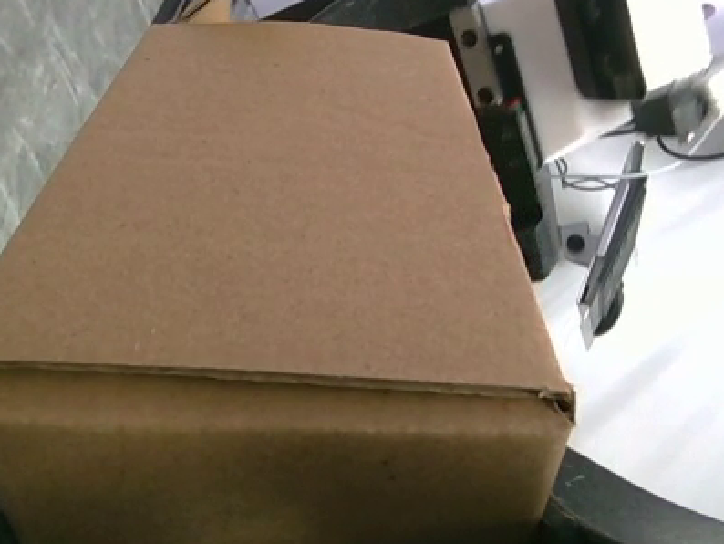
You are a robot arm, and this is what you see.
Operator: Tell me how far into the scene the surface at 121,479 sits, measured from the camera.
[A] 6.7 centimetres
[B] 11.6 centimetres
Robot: [A]
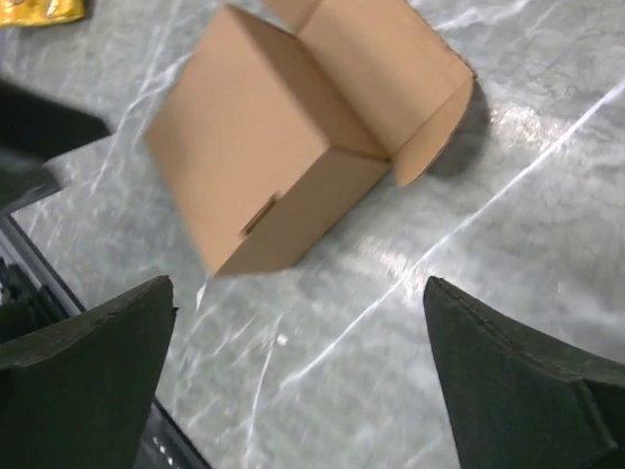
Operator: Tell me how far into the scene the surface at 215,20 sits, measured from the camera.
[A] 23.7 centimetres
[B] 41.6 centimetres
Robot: [A]
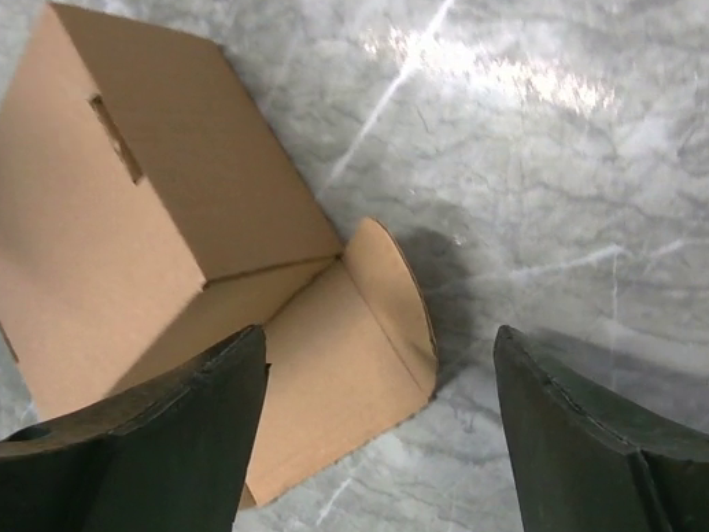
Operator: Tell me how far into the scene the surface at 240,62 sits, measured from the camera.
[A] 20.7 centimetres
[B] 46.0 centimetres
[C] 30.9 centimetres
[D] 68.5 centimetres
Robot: [A]
